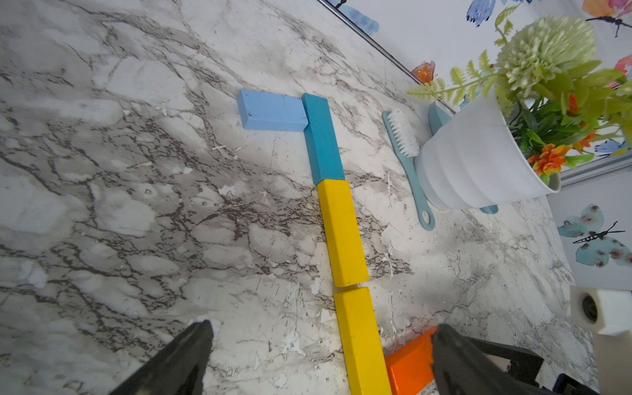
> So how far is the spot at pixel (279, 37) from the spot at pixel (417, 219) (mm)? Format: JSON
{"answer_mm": 263}
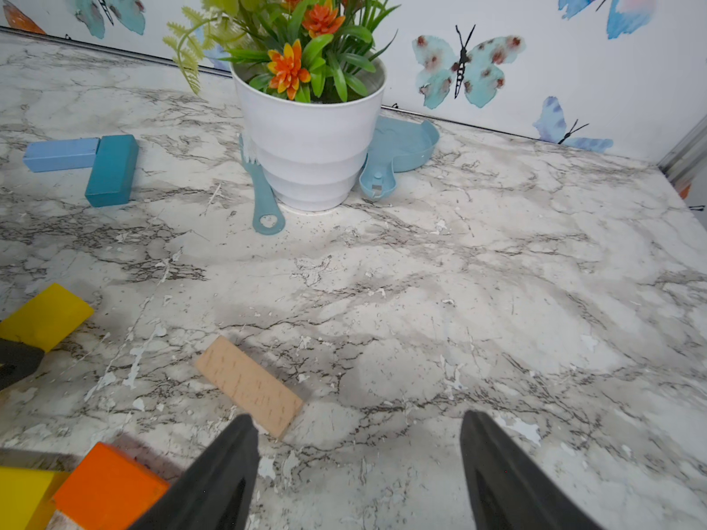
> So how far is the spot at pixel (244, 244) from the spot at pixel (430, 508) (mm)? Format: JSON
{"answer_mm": 236}
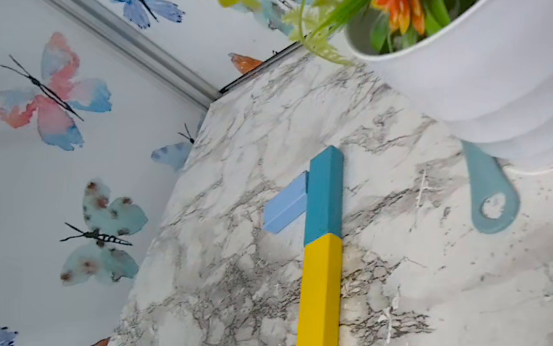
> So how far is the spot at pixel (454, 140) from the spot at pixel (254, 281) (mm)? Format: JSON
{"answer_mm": 228}
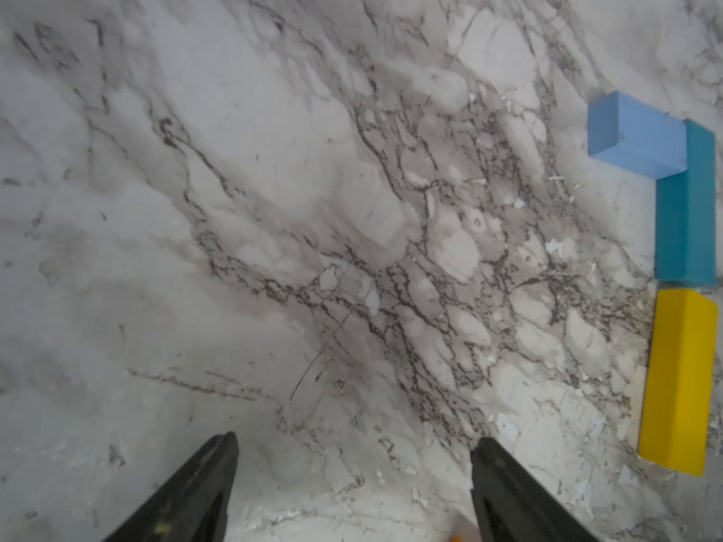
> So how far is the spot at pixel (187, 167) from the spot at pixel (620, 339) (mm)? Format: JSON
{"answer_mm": 225}
